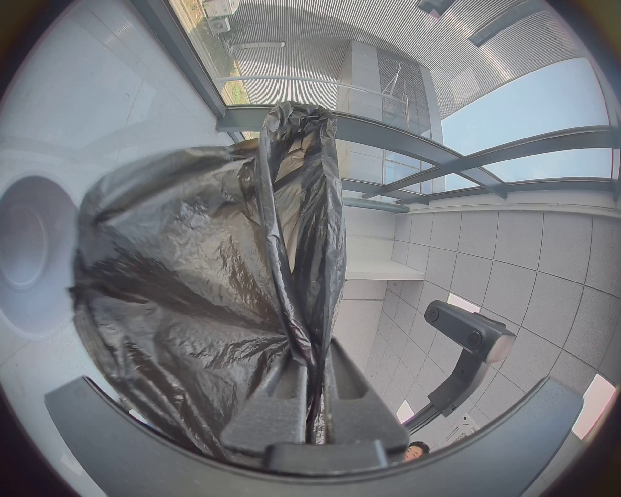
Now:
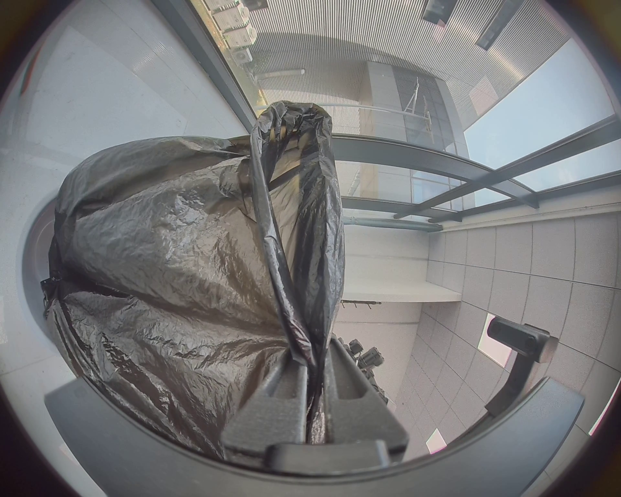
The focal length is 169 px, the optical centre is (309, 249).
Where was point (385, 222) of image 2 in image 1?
[354, 201]
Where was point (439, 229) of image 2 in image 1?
[405, 210]
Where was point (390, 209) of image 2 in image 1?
[359, 189]
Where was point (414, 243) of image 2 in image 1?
[381, 223]
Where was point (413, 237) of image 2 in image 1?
[380, 217]
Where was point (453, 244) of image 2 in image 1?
[418, 226]
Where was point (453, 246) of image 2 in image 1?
[418, 227]
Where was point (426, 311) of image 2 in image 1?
[391, 288]
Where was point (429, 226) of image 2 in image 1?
[396, 207]
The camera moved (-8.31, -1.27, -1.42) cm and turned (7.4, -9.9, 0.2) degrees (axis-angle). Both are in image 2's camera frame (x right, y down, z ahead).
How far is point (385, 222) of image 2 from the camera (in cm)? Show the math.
Match in image 1: (354, 201)
Lens distortion: small
With the camera's turn undone = (354, 201) rotated by (-7.4, 9.9, -0.2) degrees = (385, 221)
Disparity in y = 221 - 222 = -1 px, too small to triangulate
Depth by eye ≈ 325.3 cm
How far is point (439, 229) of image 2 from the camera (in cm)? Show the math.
Match in image 1: (405, 210)
Lens distortion: too large to triangulate
Depth by eye ≈ 313.0 cm
